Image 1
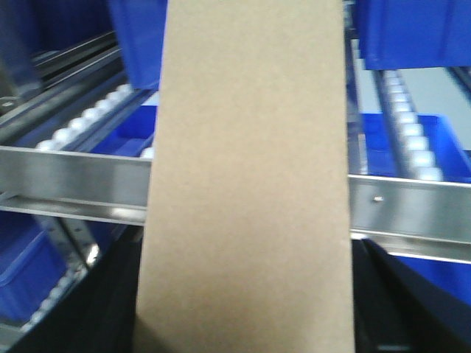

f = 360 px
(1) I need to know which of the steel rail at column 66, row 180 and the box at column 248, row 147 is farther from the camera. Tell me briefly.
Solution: It would be the steel rail.
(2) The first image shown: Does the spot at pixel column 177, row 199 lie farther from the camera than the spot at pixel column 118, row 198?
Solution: Nope.
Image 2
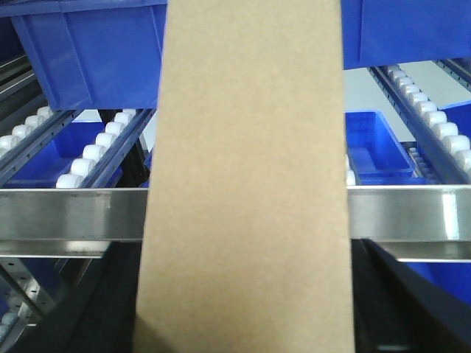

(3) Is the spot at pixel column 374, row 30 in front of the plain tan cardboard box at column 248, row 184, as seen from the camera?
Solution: Nope.
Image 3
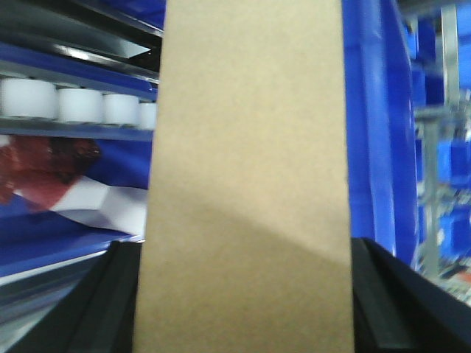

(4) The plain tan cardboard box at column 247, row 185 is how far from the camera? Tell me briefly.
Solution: The plain tan cardboard box at column 247, row 185 sits about 4 inches away.
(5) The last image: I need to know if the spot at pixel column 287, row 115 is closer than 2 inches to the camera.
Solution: Nope.
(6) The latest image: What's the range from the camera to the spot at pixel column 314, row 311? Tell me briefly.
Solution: 3 inches from the camera.
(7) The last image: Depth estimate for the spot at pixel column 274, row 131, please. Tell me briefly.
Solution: 4 inches from the camera.
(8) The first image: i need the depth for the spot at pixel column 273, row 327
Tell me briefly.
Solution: Around 3 inches.
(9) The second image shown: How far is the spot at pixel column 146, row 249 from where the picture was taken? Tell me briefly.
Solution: I'd say 3 inches.
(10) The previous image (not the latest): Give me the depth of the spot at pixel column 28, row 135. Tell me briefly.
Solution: About 24 inches.
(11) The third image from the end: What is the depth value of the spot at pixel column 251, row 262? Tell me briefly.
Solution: The depth is 4 inches.
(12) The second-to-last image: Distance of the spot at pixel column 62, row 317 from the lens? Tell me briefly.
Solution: 3 inches from the camera.
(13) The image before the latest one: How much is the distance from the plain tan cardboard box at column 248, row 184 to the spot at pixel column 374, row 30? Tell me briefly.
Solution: Roughly 25 inches in a straight line.
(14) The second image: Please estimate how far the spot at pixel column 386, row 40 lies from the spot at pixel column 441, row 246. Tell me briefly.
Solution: They're about 16 inches apart.
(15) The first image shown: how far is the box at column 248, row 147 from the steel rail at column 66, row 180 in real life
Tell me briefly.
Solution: It comes to 18 inches.
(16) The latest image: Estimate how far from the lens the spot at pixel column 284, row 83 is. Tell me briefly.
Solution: The spot at pixel column 284, row 83 sits about 4 inches away.
